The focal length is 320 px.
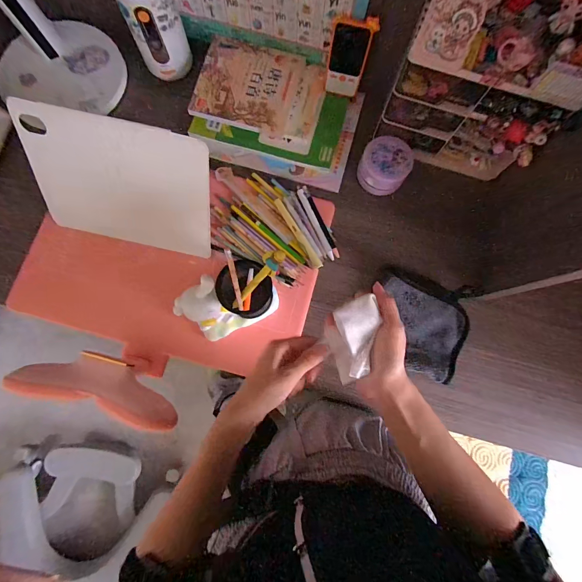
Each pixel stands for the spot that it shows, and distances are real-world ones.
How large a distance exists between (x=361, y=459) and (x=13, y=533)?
1.360 meters

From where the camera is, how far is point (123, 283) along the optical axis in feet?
1.862

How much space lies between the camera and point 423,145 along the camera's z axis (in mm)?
539

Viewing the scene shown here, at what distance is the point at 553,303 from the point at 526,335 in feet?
0.232

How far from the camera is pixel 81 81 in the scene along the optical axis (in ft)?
1.888

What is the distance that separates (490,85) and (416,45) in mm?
110

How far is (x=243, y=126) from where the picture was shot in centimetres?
55.0

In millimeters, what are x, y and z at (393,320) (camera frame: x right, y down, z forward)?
(101, 29, 312)

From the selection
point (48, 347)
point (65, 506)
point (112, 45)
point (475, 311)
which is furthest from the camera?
point (48, 347)

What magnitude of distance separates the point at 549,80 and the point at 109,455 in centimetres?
156.5

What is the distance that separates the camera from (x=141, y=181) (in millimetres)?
463

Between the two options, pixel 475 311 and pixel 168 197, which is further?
pixel 475 311

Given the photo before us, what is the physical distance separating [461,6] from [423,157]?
0.221m

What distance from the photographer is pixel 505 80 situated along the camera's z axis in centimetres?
40.0

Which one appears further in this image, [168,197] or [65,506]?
[65,506]

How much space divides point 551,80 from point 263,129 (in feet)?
1.330

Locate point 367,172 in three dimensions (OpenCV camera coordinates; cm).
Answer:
(12.9, -20.1, 52.8)

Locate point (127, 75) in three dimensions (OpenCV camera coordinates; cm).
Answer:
(-31.1, -40.9, 59.8)

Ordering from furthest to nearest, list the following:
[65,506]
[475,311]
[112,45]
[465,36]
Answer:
[65,506] > [112,45] > [475,311] > [465,36]

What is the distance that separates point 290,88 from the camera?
54.9 centimetres

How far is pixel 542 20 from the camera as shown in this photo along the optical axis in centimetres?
38.6

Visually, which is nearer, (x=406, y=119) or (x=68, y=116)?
(x=68, y=116)

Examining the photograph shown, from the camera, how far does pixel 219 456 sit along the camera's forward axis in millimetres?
302
